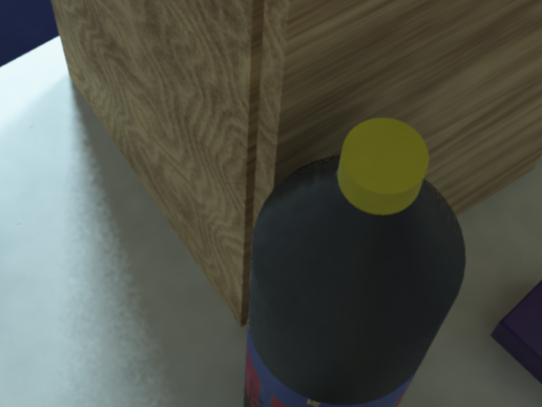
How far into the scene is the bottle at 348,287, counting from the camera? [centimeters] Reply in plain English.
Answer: Relative to the camera, the bottle at 348,287 sits at a depth of 38.7 centimeters.
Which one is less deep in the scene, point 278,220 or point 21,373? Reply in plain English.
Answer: Weighing point 278,220 against point 21,373 for camera distance, the nearer is point 278,220.
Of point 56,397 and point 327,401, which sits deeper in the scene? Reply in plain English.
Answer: Measured from the camera, the farther of point 56,397 and point 327,401 is point 56,397.
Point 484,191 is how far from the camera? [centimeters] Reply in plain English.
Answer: The depth of point 484,191 is 67.9 centimeters.
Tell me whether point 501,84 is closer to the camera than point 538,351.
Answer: Yes.
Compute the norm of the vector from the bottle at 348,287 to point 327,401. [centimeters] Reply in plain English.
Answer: The distance separating the bottle at 348,287 and point 327,401 is roughly 10.2 centimeters.
